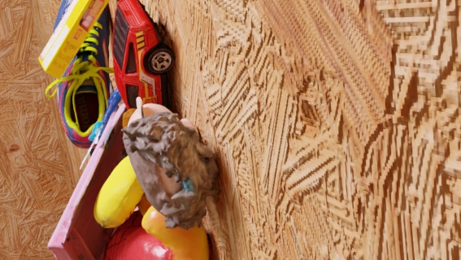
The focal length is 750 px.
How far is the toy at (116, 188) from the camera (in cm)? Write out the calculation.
Edges: (134, 172), (101, 226)
True size parallel to the image plane ≈ 6.9 cm
Apparent size = √((134 - 101)² + (226 - 172)²) = 63 px
Distance = focal length × true size / apparent size = 750 × 6.9 / 63 = 82.1 cm
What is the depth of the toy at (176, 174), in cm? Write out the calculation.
Edges: (132, 115), (204, 215)
True size parallel to the image plane ≈ 11.9 cm
Apparent size = √((204 - 132)² + (215 - 115)²) = 123 px
Distance = focal length × true size / apparent size = 750 × 11.9 / 123 = 72.6 cm
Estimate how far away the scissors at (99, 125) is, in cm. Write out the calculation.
Edges: (120, 94), (79, 166)
True size parallel to the image plane ≈ 9.6 cm
Apparent size = √((120 - 79)² + (166 - 94)²) = 83 px
Distance = focal length × true size / apparent size = 750 × 9.6 / 83 = 86.7 cm
